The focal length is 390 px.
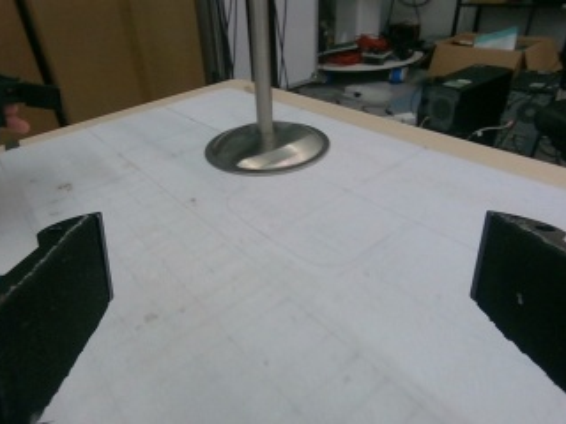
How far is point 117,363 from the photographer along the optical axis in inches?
8.54

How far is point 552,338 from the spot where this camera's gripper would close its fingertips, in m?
0.065

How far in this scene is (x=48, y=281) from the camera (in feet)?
0.210

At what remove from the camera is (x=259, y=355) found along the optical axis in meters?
0.220

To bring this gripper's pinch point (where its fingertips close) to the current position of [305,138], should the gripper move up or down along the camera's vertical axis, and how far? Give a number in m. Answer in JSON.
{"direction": "up", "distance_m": 0.092}

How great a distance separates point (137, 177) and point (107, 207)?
0.063 meters

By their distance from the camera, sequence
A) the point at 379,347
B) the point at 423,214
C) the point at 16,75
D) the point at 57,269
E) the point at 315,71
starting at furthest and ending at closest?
the point at 315,71 > the point at 16,75 > the point at 423,214 > the point at 379,347 > the point at 57,269

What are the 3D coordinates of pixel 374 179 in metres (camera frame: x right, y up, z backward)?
(0.088, 0.032, -0.384)

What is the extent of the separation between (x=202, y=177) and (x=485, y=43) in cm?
278.6

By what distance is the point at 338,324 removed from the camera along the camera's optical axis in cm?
23.8

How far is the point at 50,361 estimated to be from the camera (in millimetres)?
63

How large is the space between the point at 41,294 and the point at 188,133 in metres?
0.478

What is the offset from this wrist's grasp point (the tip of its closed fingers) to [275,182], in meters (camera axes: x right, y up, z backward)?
(-0.008, 0.036, -0.276)

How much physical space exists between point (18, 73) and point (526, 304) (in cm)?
196.1

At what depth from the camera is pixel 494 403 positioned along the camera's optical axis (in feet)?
0.642

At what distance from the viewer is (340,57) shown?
2983 mm

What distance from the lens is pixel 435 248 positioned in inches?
11.60

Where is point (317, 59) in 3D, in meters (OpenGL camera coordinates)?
(0.254, 1.159, -2.938)

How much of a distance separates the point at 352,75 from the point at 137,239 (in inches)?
122.24

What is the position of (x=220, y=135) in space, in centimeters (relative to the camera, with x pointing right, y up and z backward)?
(-8.2, 10.0, -49.3)

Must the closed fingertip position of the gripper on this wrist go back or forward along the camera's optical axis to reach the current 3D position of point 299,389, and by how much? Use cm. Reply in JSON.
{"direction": "forward", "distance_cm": 9.0}

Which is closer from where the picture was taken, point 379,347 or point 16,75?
point 379,347

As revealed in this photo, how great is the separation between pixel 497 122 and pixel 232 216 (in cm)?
180.3

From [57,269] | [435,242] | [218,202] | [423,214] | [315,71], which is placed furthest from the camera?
[315,71]

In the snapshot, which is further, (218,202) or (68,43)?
(68,43)

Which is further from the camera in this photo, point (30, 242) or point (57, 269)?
point (30, 242)

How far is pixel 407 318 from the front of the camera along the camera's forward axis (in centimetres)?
24.0
